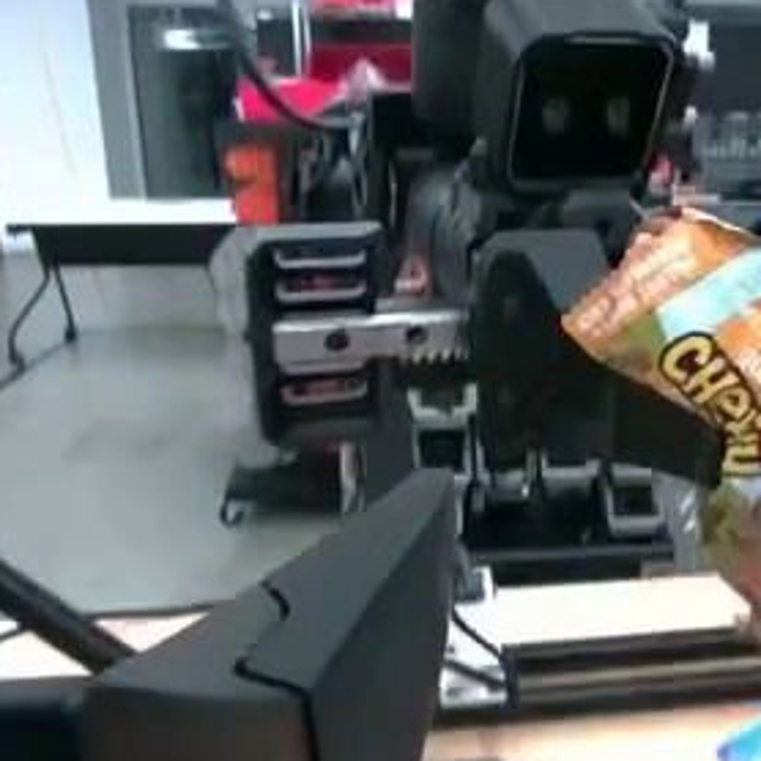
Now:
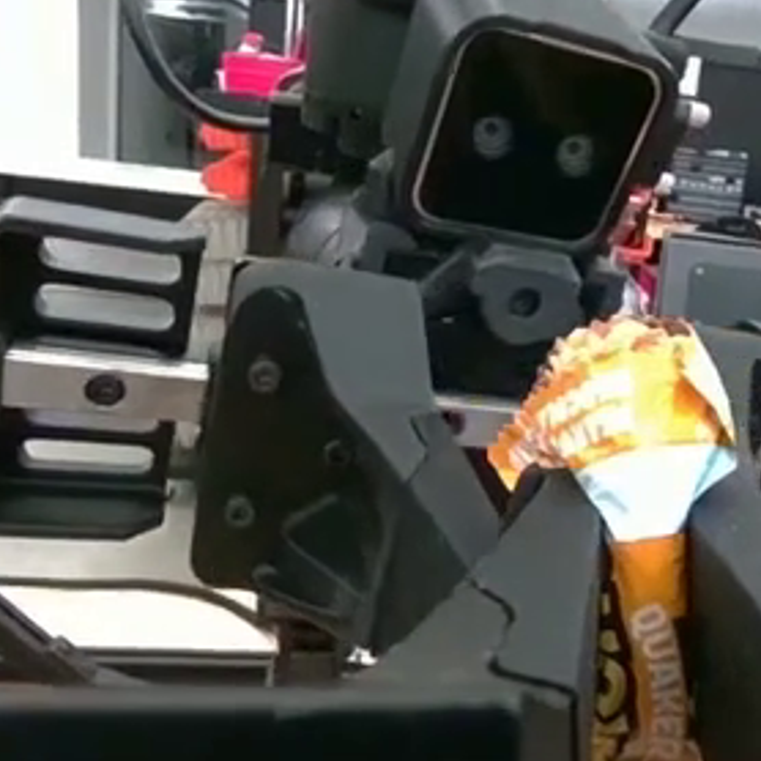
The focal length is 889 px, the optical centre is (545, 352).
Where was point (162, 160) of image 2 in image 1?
[193, 191]
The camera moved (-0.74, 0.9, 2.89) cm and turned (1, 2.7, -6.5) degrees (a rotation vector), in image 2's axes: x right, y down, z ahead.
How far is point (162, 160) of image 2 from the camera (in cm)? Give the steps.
In image 1: (193, 191)
Lens distortion: small
Without the rotation = (193, 191) rotated by (-1, -2.7, 6.5) degrees = (165, 162)
Shift in x = 165 - 162 = 3 px, too small to triangulate
Estimated depth: about 493.4 cm
